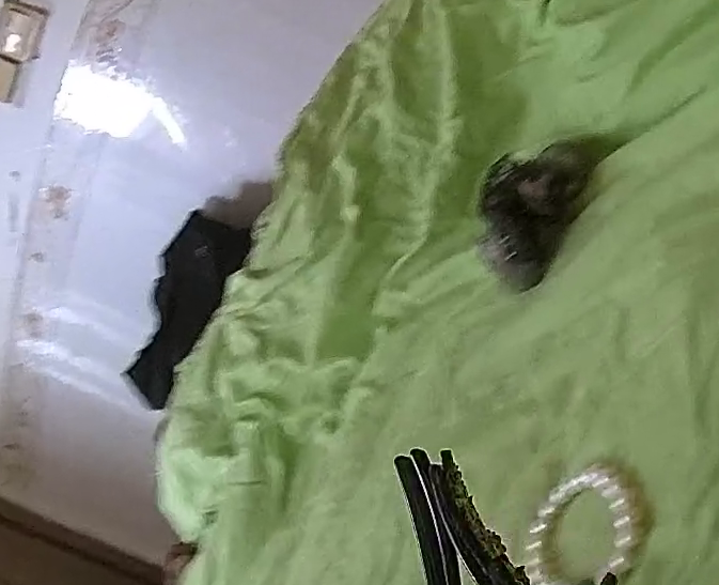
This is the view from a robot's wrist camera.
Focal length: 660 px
**From where this photo was taken, how far away is the surface at <509, 239>? Use millimeters. Digits only.**
436

**From where this photo was taken, how far away is the surface at <206, 135>? Use millimeters. Digits only.**
955

**From where this photo was taken, how far away is the surface at <596, 68>? Use millimeters. Digits only.**
403

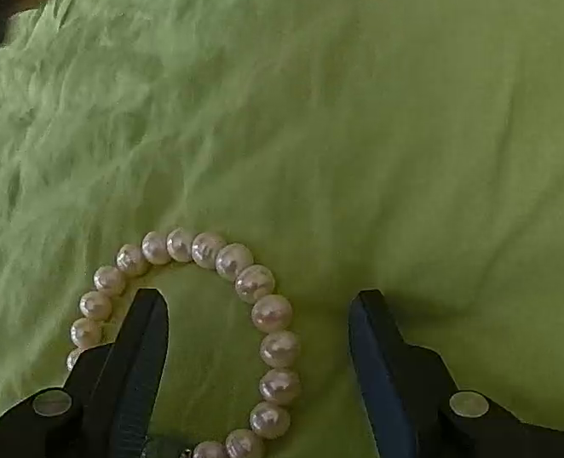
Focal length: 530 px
**From where this photo was taken, how far away is the surface at <153, 67>? Use millimeters. Digits only.**
187

**From where this photo was taken, how far away is the surface at <295, 215>? Use millimeters. Digits only.**
137

**From where this photo was taken, how far away is the surface at <346, 145>? Use millimeters. Digits only.**
139

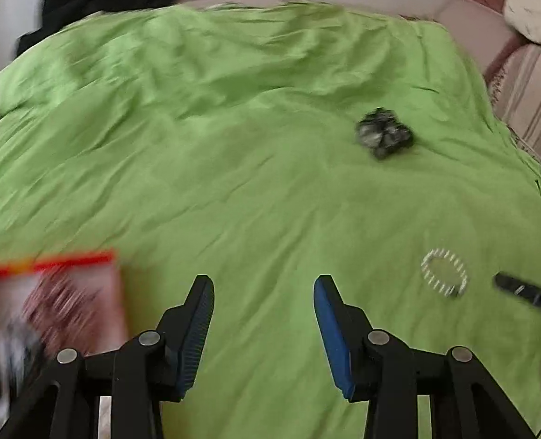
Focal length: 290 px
**From where this photo was taken, how far away is the surface at <110, 55>? Use millimeters. Digits only.**
400

**From where this photo was taken, how far away is the surface at <321, 93>? Use millimeters. Digits only.**
465

**From where this photo was taken, how far away is the surface at <154, 117>? Use millimeters. Digits only.**
441

